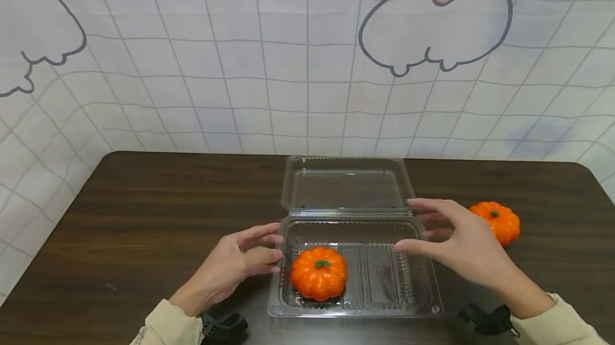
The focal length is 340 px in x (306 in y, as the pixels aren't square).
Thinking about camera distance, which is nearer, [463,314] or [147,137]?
[463,314]

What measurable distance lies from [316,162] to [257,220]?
6.65 inches

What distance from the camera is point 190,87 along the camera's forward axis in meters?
0.601

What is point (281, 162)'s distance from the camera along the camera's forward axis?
74.5cm

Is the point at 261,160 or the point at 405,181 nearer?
the point at 405,181

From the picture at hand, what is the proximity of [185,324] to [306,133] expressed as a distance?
1.352 ft

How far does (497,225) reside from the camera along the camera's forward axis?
524 millimetres

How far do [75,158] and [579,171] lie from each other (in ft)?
3.238

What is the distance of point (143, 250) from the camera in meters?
0.589

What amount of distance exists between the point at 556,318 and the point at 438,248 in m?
0.131

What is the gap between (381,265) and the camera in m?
0.539

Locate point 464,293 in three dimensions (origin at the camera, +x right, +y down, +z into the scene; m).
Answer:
(0.219, 0.187, 0.468)

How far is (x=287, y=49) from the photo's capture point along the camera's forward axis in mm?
523

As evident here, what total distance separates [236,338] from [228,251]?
132 mm

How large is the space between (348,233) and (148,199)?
1.265ft

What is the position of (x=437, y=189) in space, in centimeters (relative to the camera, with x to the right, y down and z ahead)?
(26.6, 3.9, 69.3)

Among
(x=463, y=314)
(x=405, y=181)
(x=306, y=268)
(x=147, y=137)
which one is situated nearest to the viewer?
(x=463, y=314)

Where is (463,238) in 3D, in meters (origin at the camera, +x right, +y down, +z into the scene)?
(0.180, 0.084, 0.388)

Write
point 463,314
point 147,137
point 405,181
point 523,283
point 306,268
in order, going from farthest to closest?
point 147,137 → point 405,181 → point 306,268 → point 463,314 → point 523,283

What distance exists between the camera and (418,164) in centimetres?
75.0

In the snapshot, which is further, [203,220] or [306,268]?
[203,220]

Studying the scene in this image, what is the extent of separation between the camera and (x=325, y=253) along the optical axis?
0.500 m

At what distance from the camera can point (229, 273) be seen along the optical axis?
448mm
